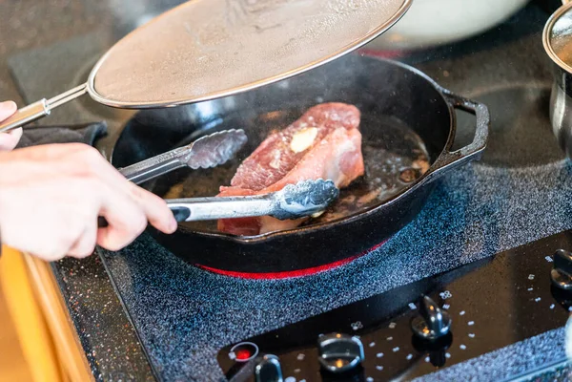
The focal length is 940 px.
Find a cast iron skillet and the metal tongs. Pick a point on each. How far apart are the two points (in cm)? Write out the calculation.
Cast iron skillet: at (363, 206), depth ≈ 85.3 cm
Metal tongs: at (230, 206), depth ≈ 72.7 cm
Gap across the image ≈ 11.3 cm
Depth gap = 85.3 - 72.7 = 12.6 cm
Total distance = √(gap across the image² + depth gap²) = √(11.3² + 12.6²) = 16.9 cm
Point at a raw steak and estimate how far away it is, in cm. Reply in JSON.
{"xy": [298, 162], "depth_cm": 87.9}
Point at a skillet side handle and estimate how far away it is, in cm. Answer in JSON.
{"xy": [474, 145], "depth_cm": 77.2}
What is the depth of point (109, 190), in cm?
65.8
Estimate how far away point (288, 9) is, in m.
0.90
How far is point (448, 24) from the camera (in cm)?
98.0
